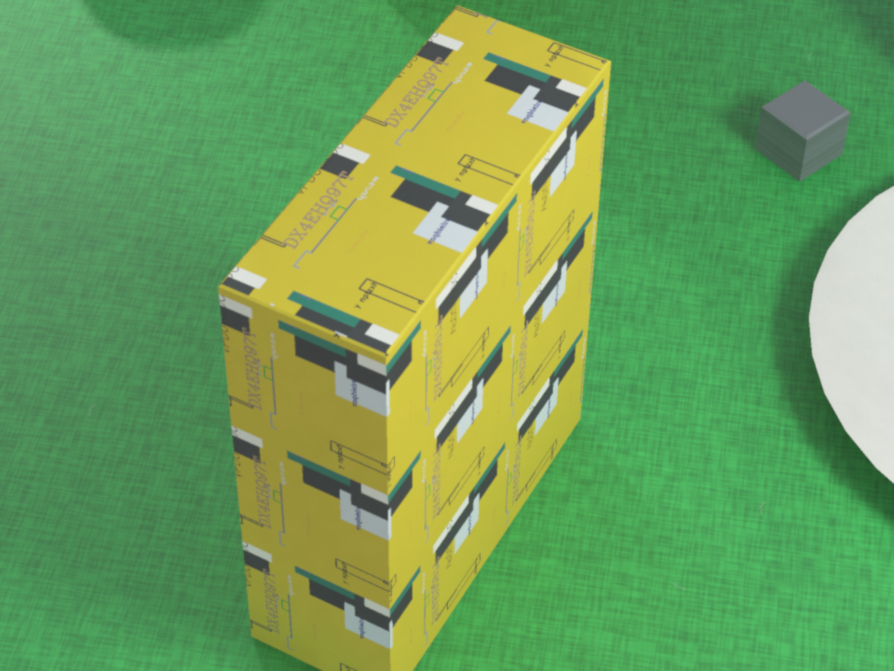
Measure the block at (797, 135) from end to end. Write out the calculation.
Real size ≈ 3.9 cm
Opposite edges: (776, 164), (827, 96)
Size in pixels = √((827 − 776)² + (164 − 96)²) = 85 px
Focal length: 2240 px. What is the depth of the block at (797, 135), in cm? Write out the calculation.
Depth = focal length × real size / size in pixels = 2240 × 3.9 / 85 = 102.8 cm
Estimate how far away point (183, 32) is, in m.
1.109
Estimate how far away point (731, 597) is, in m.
0.886
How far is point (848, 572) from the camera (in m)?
0.894
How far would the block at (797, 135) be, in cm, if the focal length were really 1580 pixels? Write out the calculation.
Depth = focal length × real size / size in pixels = 1580 × 3.9 / 85 = 72.5 cm
